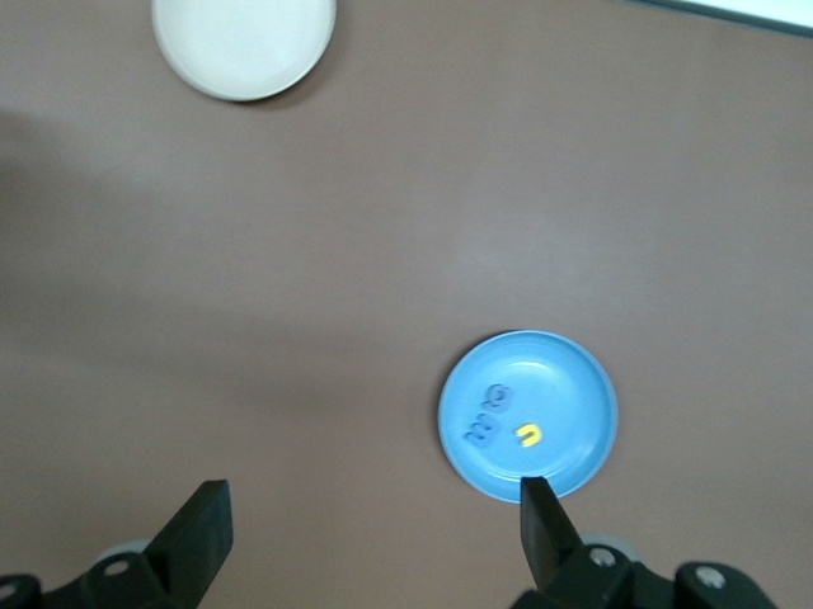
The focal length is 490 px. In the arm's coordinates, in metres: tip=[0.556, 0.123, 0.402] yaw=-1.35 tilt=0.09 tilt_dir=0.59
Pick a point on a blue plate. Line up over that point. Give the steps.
Blue plate: at (572, 381)
Where the gripper would land: (408, 346)
Offset right in the image ≈ 0.188 m
Offset up in the image ≈ -0.041 m
Image right, in the arm's axes = (cos(yaw), sin(yaw)) = (cos(-1.35), sin(-1.35)) = (0.219, -0.976)
Image up, in the arm's axes = (-sin(yaw), cos(yaw)) = (0.976, 0.219)
Move = offset right · image right + offset up · image up = 0.188 · (0.219, -0.976) + (-0.041) · (0.976, 0.219) = (0.001, -0.192) m
Target = tip + move = (0.556, 0.123) + (0.001, -0.192) = (0.557, -0.069) m
Distance to move = √(0.001² + (-0.192)²) = 0.192 m
Already lined up (within 0.02 m)? 0.192 ≥ 0.02, so no
